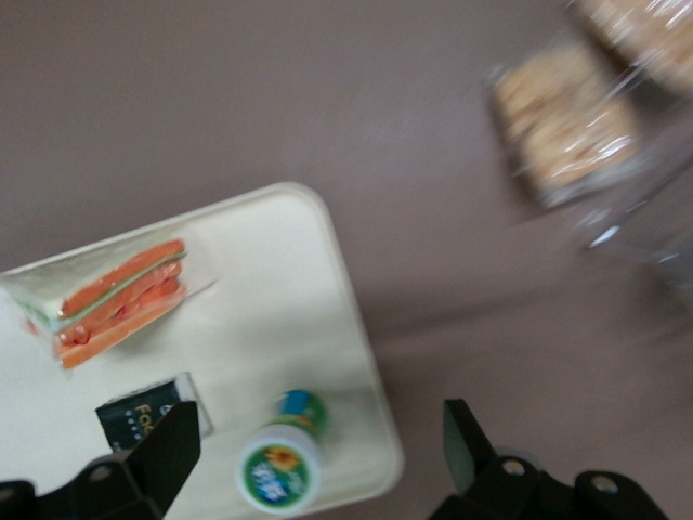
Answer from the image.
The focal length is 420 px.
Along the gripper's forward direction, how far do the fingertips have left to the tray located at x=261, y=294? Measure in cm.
18.6 cm

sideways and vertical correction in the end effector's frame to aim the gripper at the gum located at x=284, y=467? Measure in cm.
3.3 cm left, 8.9 cm down

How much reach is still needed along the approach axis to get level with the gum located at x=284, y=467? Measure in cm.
9.5 cm

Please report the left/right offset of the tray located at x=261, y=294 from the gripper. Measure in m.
0.064 m left

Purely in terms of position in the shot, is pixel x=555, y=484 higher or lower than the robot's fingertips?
lower

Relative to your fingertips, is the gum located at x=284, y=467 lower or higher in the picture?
lower

